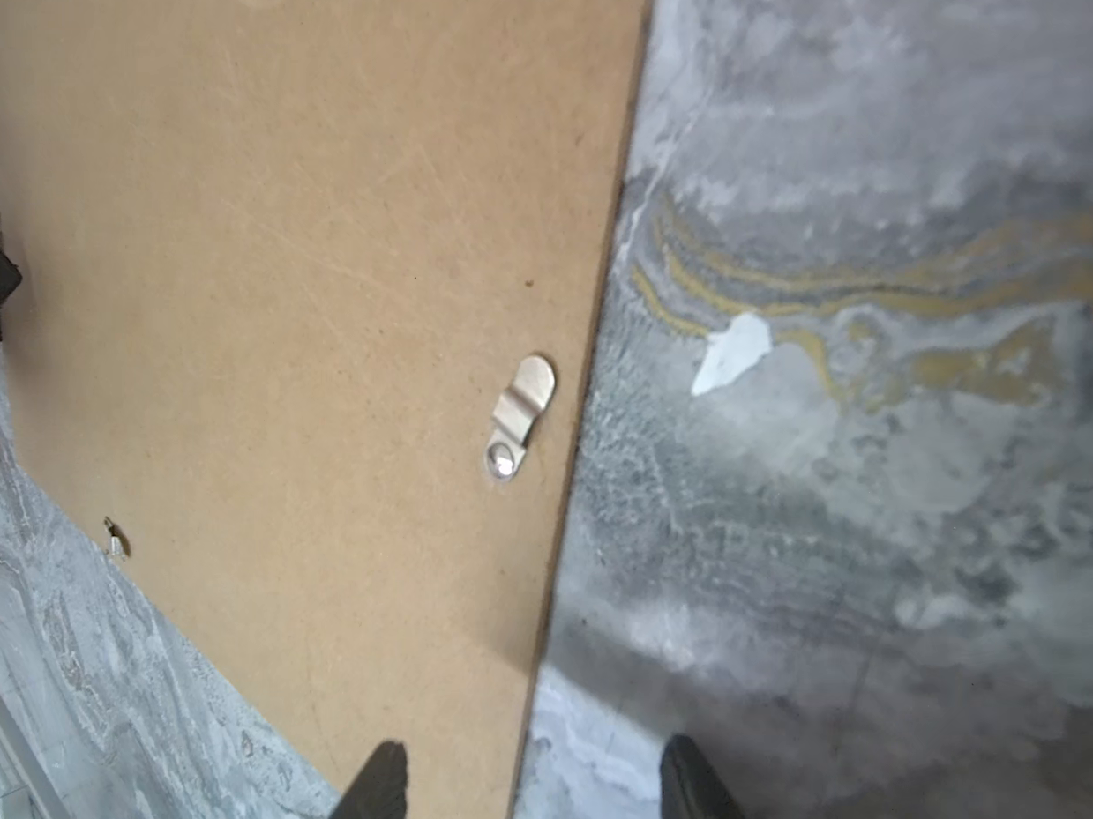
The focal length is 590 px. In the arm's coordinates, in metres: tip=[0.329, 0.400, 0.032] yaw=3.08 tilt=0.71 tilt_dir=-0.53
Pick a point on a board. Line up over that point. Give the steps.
Board: pixel (305, 121)
Spot straight below the gripper: (582, 719)
Gap right in the picture ≈ -0.063 m
Gap up in the picture ≈ 0.105 m
Picture right, in the arm's axes = (cos(yaw), sin(yaw)) = (cos(3.08), sin(3.08)) = (-0.998, 0.062)
Picture up, in the arm's axes = (-sin(yaw), cos(yaw)) = (-0.062, -0.998)
Move = gap right · picture right + gap up · picture up = -0.063 · (-0.998, 0.062) + 0.105 · (-0.062, -0.998) = (0.056, -0.109) m
New position = tip + move = (0.329, 0.400) + (0.056, -0.109) = (0.385, 0.291) m
Length of the move = √(0.056² + (-0.109)²) = 0.123 m
Lined up to begin with (within 0.02 m)? 0.123 ≥ 0.02, so no
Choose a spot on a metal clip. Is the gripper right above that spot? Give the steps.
Metal clip: pixel (523, 399)
Spot straight below the gripper: (582, 719)
Gap right in the picture ≈ -0.009 m
Gap up in the picture ≈ 0.055 m
Picture right, in the arm's axes = (cos(yaw), sin(yaw)) = (cos(3.08), sin(3.08)) = (-0.998, 0.062)
Picture up, in the arm's axes = (-sin(yaw), cos(yaw)) = (-0.062, -0.998)
Move = gap right · picture right + gap up · picture up = -0.009 · (-0.998, 0.062) + 0.055 · (-0.062, -0.998) = (0.006, -0.055) m
New position = tip + move = (0.329, 0.400) + (0.006, -0.055) = (0.335, 0.345) m
Length of the move = √(0.006² + (-0.055)²) = 0.055 m
Lined up (within 0.02 m)? 0.055 ≥ 0.02, so no
